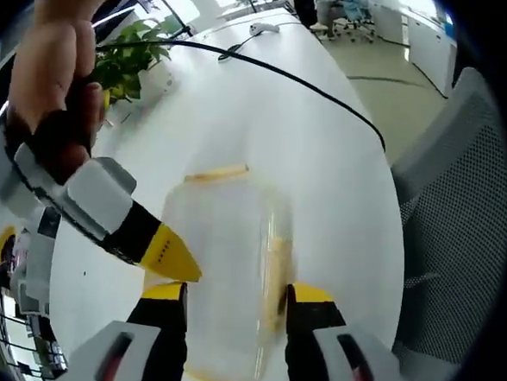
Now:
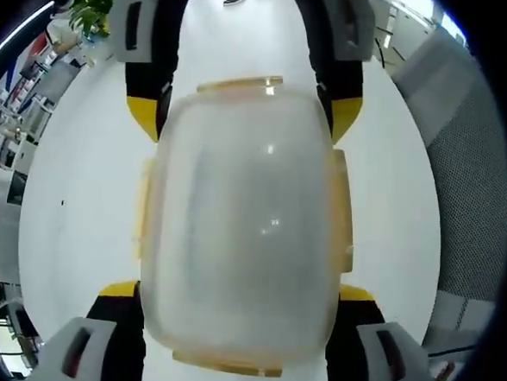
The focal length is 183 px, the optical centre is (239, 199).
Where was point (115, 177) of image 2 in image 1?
[116, 275]
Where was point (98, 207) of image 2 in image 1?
[108, 291]
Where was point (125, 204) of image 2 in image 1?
[122, 299]
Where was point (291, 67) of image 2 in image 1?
[247, 191]
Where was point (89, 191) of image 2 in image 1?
[102, 274]
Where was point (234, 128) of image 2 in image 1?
hidden
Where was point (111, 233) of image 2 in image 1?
[115, 313]
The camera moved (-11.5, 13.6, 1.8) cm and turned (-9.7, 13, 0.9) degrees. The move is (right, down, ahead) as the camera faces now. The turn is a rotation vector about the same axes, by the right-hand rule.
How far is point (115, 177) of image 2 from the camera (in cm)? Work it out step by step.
In image 1: (116, 275)
Lens distortion: too large to triangulate
Depth: about 21.1 cm
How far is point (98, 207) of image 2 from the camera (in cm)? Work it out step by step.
In image 1: (108, 291)
Lens distortion: too large to triangulate
Depth: about 20.6 cm
